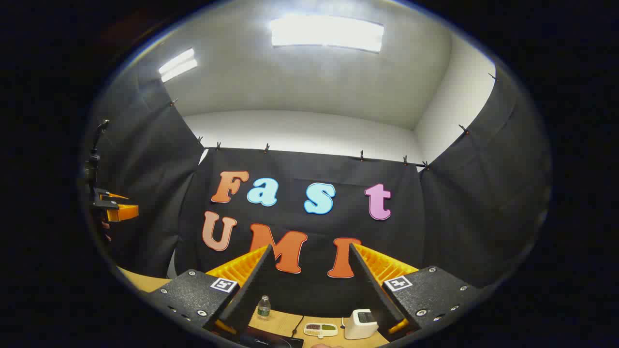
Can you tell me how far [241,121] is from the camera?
232.3 centimetres

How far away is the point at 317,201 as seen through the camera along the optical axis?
2.940ft

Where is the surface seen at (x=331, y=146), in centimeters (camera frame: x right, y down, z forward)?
(29.2, -45.6, 200.7)

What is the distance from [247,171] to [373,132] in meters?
1.930

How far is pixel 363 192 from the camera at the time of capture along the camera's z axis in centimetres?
90.1

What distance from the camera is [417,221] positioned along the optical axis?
72.8cm

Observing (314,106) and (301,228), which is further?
(314,106)

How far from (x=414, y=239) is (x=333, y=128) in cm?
196.0

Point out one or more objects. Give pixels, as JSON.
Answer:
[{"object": "induction cooktop", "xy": [271, 342]}, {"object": "flat dish", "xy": [319, 330]}, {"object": "small water bottle", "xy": [263, 306]}]

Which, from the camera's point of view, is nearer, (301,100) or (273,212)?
(273,212)

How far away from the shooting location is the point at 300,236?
2.630 ft

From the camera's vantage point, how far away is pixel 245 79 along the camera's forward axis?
1.810 metres

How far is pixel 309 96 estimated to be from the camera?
2.106m

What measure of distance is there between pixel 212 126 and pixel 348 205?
2.791m

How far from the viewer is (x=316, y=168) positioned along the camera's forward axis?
1.030 metres

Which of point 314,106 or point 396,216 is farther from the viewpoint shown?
point 314,106

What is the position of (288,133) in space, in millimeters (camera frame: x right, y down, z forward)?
(-308, -705, 2130)

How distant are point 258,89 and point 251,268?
104.66 inches
